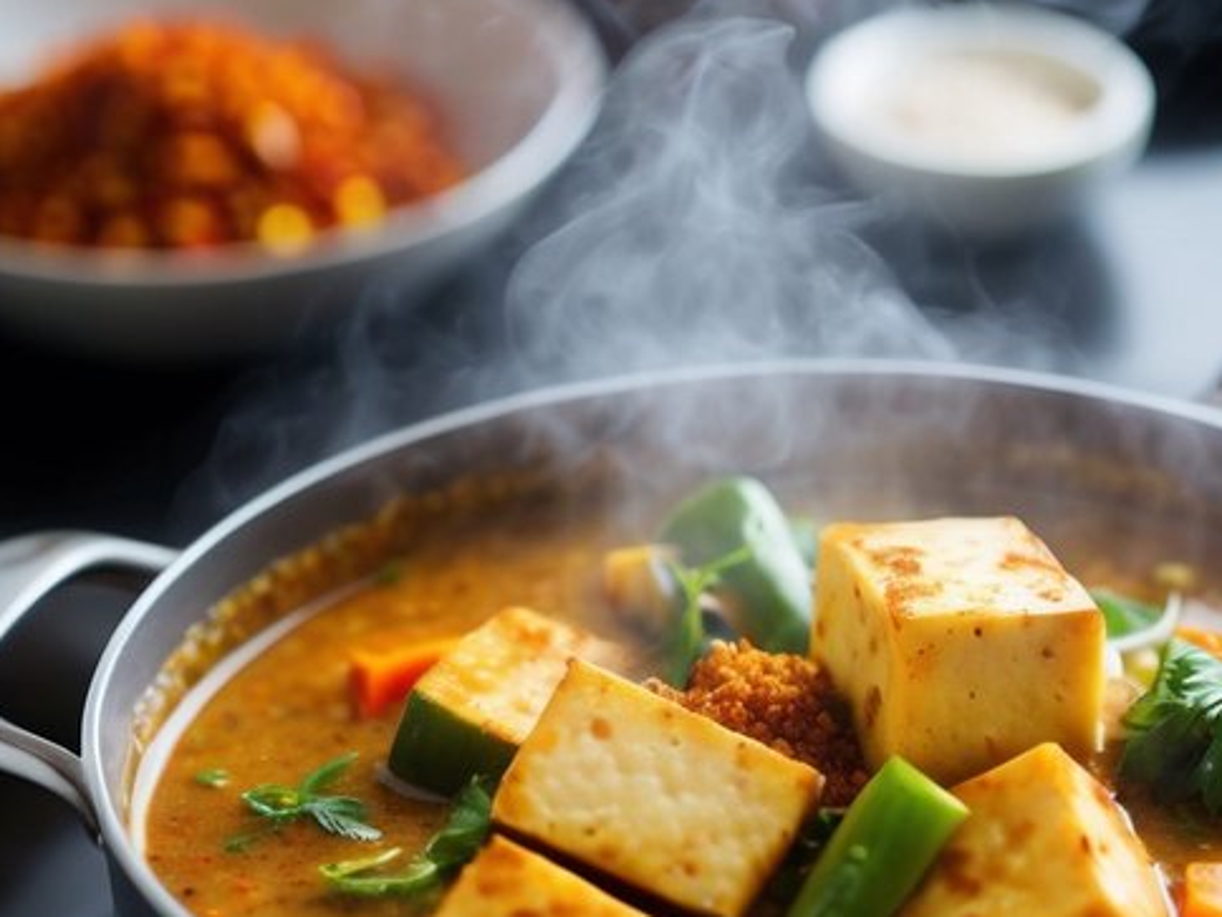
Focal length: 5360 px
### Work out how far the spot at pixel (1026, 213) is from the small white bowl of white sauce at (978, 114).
Roughly 1.1 inches in a straight line.

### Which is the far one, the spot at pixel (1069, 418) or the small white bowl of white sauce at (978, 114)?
I'd go with the small white bowl of white sauce at (978, 114).

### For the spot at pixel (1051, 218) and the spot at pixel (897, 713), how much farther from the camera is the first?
About 12.5 inches further away.

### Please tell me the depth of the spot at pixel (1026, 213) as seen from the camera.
I'd say 44.8 inches.

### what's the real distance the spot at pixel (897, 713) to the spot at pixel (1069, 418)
Best guess: 3.6 inches.

